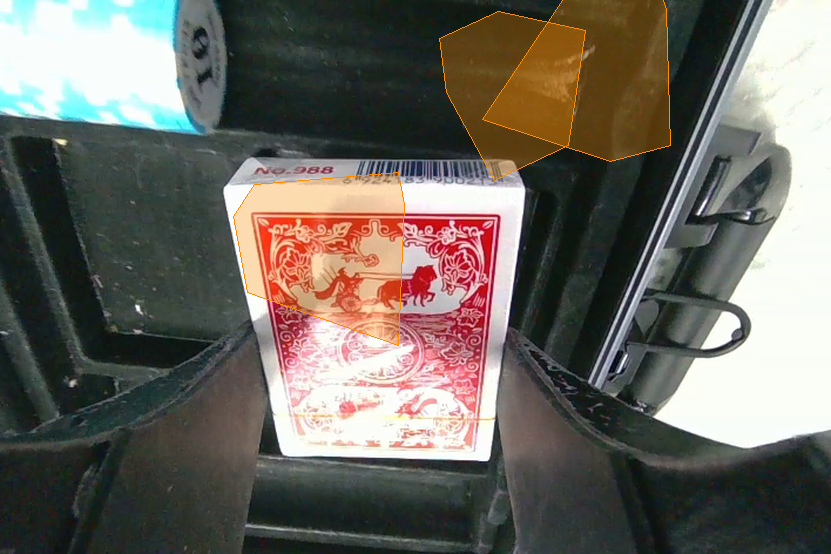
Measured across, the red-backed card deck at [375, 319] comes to 6.4 cm.
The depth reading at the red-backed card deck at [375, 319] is 12.5 cm.
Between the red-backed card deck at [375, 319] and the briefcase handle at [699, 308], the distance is 12.9 cm.
